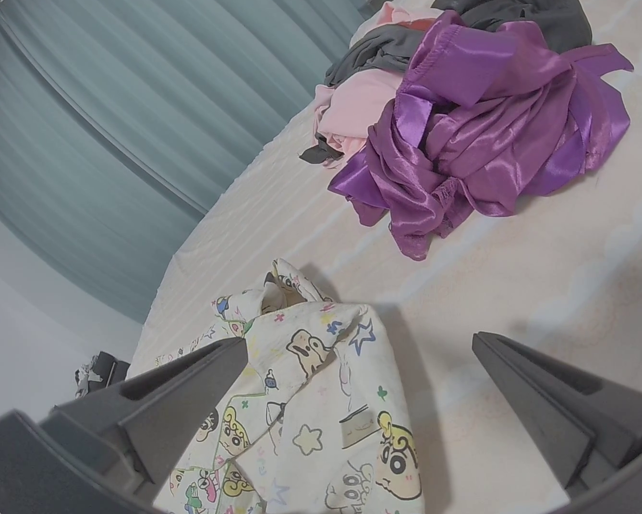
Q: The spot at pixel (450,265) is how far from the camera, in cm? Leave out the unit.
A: 15.7
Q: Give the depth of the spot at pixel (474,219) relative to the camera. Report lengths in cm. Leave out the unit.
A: 15.7
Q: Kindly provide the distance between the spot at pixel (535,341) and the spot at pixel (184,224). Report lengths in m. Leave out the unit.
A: 1.862
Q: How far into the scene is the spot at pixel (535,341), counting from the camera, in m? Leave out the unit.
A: 0.097
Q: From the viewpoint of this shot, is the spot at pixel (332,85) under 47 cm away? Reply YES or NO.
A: YES.
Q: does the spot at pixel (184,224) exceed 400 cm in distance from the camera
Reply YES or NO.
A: NO.
